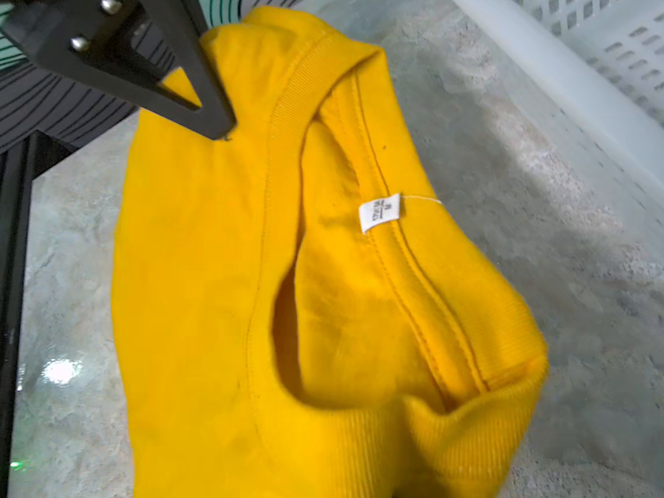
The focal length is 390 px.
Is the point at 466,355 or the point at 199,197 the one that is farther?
the point at 199,197

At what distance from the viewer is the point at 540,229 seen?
198 mm

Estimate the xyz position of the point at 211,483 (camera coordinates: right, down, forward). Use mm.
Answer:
(-51, 93, 173)

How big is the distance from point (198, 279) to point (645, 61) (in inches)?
10.92

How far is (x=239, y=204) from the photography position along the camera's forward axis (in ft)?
0.654

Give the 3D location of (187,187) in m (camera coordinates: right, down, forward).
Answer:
(-0.081, -0.032, 0.225)

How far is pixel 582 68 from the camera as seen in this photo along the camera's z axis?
12.4cm

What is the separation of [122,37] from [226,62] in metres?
0.050

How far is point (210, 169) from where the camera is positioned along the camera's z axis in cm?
21.6

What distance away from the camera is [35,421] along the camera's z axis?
285 mm

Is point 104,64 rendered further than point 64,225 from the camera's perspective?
No

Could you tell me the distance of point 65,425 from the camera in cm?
27.3

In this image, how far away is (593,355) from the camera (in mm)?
164

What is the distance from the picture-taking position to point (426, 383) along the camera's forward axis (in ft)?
0.355

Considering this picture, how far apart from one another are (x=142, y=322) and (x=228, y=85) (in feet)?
0.428

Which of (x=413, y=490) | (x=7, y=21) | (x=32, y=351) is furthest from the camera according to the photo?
(x=32, y=351)

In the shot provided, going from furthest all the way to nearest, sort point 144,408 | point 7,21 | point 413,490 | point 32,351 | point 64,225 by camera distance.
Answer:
point 64,225 → point 32,351 → point 144,408 → point 7,21 → point 413,490

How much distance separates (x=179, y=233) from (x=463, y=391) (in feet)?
0.572

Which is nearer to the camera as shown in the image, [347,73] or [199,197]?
[347,73]

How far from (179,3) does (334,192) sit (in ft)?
0.375

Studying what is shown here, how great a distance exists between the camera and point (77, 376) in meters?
0.285

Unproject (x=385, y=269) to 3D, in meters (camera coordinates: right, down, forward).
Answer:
(0.019, 0.007, 0.137)
